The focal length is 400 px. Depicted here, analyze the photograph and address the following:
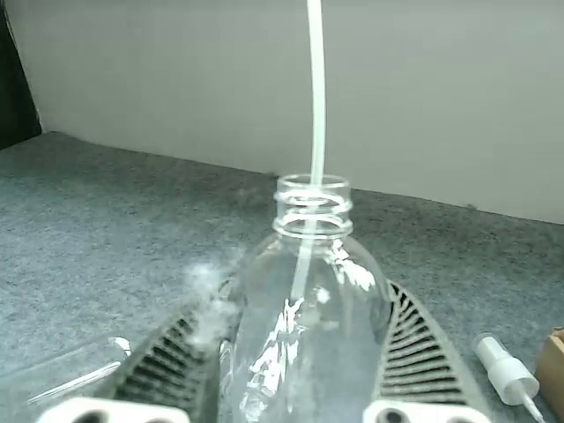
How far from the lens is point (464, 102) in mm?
404

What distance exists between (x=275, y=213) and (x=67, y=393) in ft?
0.845

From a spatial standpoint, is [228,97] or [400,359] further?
[228,97]

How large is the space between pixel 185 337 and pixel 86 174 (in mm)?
529

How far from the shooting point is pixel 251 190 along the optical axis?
1.636ft

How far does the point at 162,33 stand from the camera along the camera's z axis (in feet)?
1.691

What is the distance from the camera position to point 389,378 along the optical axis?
0.087m

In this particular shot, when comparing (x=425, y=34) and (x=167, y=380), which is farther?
(x=425, y=34)

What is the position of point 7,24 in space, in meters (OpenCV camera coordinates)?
(-0.446, -0.294, 0.614)

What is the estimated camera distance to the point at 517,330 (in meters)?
0.290

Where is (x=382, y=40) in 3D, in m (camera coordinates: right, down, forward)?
(0.092, -0.177, 0.410)

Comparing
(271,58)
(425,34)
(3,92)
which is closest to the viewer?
(425,34)

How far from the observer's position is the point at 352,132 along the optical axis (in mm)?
468

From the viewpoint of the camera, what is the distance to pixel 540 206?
418mm

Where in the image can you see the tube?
(318, 89)

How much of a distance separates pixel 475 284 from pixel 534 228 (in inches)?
4.82

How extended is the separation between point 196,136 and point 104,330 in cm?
33.5

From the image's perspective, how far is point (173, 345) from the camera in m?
0.091
